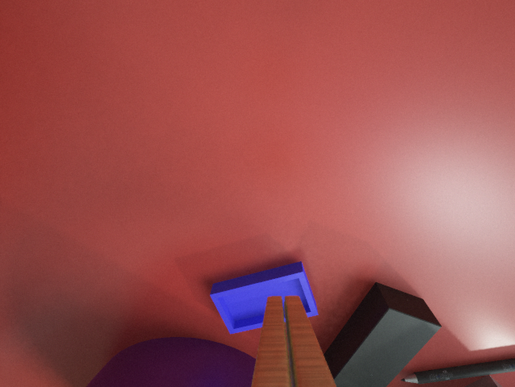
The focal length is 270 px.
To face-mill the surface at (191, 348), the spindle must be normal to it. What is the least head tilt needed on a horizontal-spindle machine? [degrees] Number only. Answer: 14
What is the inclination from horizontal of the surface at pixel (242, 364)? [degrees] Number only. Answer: 76
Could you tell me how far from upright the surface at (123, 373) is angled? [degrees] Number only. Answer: 10
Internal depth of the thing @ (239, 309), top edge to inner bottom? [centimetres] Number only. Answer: 0.8
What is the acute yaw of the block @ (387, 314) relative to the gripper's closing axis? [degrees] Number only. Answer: 67
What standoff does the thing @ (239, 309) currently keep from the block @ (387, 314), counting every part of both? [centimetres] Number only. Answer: 3.3
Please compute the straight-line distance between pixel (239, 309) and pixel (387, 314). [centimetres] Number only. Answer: 11.2
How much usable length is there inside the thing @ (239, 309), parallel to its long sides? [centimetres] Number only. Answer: 6.5
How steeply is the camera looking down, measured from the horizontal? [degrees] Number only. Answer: 67
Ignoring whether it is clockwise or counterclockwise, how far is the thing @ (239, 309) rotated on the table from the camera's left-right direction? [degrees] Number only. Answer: 19
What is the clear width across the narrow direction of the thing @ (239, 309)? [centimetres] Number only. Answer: 3.4
